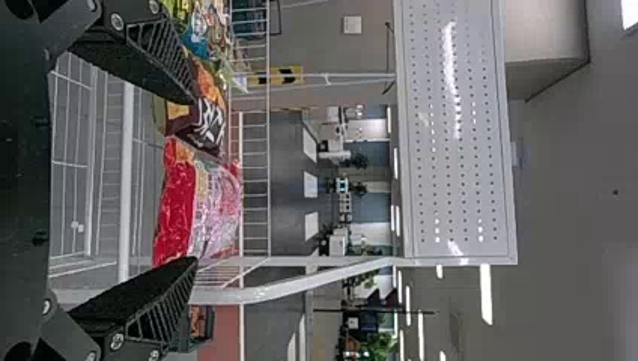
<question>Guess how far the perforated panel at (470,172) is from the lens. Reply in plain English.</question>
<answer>The camera is 0.56 m from the perforated panel at (470,172).</answer>
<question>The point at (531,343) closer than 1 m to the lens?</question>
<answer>No</answer>
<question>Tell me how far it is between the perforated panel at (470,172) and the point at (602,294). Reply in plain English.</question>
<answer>About 2.19 m, straight-line.</answer>
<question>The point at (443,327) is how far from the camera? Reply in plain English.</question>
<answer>It's roughly 5.36 m from the lens.</answer>
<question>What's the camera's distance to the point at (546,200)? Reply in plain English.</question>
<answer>Roughly 2.57 m from the viewpoint.</answer>
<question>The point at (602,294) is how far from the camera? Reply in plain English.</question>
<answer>That's 2.00 m.</answer>
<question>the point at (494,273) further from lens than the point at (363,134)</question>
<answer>No</answer>
